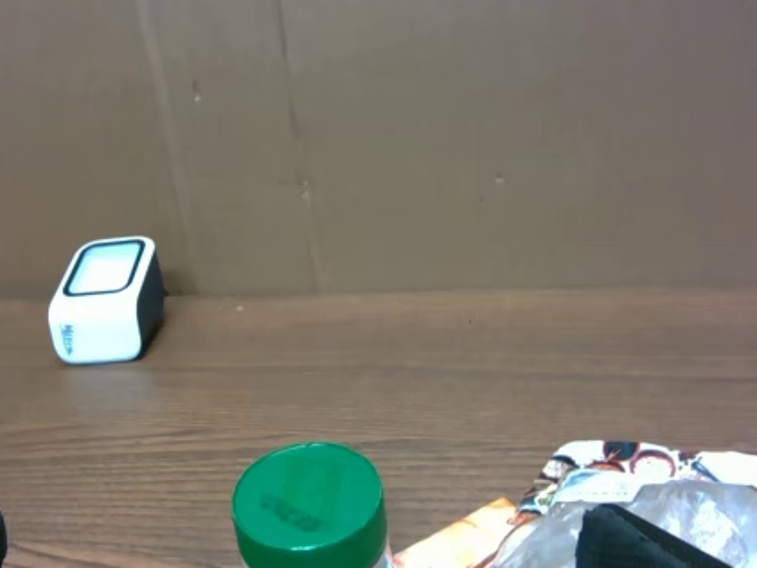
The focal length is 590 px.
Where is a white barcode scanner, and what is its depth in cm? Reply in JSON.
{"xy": [105, 310], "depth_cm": 55.0}
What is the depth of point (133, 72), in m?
0.608
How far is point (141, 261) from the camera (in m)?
0.592
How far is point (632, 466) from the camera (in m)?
0.287
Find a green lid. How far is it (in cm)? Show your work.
Location: (310, 516)
Edge pixels: (236, 526), (383, 507)
Span in pixels = sqrt((383 - 236)^2 + (526 - 507)^2) = 148 px
Actual span ≈ 6.1 cm
Depth = focal length * actual span / span in pixels = 590 * 6.1 / 148 = 24.3 cm
